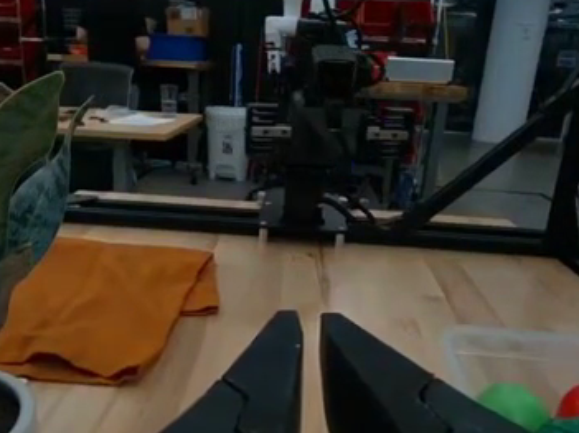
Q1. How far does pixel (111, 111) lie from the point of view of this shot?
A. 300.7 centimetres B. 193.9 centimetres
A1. A.

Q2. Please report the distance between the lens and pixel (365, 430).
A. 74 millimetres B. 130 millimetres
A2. A.

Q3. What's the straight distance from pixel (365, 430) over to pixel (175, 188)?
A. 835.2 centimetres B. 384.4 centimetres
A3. B.

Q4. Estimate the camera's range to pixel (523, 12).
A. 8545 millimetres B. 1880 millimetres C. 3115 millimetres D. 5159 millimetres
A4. D.

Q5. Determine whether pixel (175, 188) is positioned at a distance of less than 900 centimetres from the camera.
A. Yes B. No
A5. A.

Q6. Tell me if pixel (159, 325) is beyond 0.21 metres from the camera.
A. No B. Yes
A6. B.

